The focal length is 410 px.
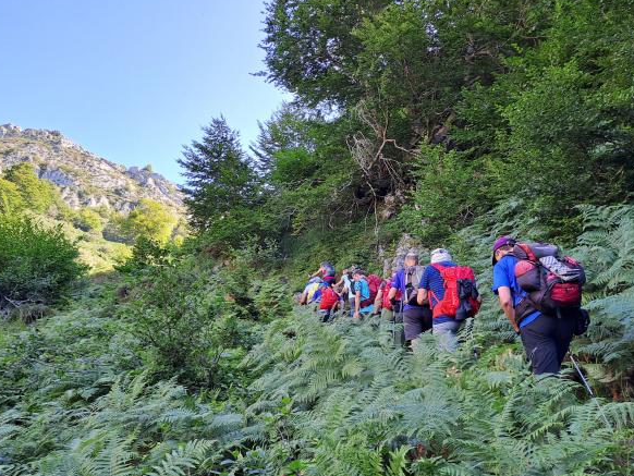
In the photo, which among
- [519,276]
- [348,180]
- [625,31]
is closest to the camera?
[519,276]

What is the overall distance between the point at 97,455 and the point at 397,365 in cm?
291

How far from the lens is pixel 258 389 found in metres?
5.32

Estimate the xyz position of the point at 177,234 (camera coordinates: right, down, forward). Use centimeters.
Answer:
(-2404, -43, 7053)

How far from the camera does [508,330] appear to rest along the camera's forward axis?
5.55 meters

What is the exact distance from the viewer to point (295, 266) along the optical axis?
57.7 feet

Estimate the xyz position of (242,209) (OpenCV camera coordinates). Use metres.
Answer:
(-3.62, -1.33, 19.99)

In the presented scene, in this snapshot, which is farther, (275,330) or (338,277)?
(338,277)

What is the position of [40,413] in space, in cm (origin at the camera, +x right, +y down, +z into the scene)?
(-349, 222, 505)

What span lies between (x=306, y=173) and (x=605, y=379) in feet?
50.4

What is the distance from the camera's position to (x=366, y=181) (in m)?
16.7

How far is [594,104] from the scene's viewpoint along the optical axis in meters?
6.77

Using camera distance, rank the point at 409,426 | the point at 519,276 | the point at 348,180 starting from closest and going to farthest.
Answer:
the point at 409,426
the point at 519,276
the point at 348,180

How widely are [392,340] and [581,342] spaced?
94.2 inches

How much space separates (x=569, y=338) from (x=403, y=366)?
1.60 meters

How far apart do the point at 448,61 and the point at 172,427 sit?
13379 millimetres

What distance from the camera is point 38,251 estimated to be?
18093 mm

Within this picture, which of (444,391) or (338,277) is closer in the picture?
(444,391)

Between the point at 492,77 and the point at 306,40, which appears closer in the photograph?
the point at 492,77

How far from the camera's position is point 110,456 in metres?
2.98

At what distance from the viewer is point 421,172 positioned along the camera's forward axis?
1114 centimetres

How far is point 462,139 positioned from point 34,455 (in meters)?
11.8

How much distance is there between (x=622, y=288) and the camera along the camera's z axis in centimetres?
541
